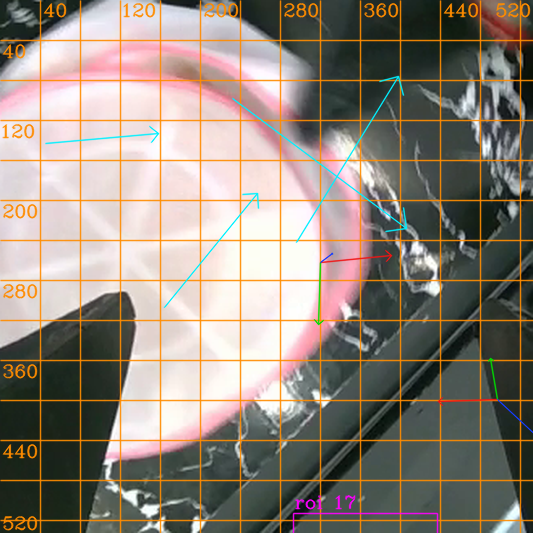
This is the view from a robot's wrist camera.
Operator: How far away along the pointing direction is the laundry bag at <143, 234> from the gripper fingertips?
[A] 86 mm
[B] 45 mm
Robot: [A] 86 mm
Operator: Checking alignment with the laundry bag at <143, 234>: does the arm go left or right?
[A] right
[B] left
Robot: [B] left
